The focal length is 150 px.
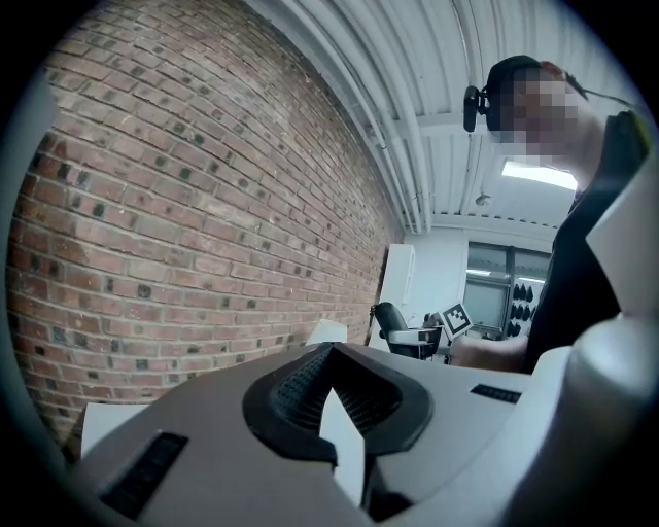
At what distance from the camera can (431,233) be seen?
259.3 cm

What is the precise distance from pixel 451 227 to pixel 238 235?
3307 mm

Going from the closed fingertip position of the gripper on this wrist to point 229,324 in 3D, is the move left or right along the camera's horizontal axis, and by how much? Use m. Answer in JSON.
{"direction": "left", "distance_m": 0.382}

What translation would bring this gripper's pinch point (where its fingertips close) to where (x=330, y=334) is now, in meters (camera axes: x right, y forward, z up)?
(-0.009, 0.590, -0.286)

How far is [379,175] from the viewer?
1.515 metres

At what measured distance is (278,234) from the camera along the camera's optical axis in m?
0.634

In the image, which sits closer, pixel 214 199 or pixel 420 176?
pixel 214 199

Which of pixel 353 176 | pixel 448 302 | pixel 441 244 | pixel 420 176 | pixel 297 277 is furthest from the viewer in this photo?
pixel 441 244

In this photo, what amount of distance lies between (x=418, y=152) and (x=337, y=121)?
0.767m

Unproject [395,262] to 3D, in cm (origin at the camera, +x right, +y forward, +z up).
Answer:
(76.2, 171.2, 0.5)

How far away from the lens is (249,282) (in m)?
0.551

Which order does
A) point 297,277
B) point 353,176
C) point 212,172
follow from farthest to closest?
point 353,176 → point 297,277 → point 212,172

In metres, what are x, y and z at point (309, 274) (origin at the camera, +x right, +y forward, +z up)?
(-0.112, 0.817, -0.059)

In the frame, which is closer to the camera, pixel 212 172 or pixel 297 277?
pixel 212 172

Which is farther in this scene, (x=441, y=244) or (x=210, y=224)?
(x=441, y=244)

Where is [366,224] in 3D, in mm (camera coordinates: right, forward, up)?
(318, 1331, 344)

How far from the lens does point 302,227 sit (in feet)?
2.425

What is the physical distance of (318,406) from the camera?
8.4 cm

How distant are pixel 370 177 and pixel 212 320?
1.547 metres

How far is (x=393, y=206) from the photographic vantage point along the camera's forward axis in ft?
6.720

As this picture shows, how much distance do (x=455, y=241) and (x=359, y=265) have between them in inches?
91.23

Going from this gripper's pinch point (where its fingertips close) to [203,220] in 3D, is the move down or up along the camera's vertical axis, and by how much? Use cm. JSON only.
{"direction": "up", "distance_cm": 18.6}

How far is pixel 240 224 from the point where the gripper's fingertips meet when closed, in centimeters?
54.0

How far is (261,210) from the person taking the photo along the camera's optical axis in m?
0.551

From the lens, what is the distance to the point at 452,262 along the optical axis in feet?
7.494

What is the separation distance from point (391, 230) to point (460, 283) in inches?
61.56

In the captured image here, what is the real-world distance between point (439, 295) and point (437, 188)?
1.722 m
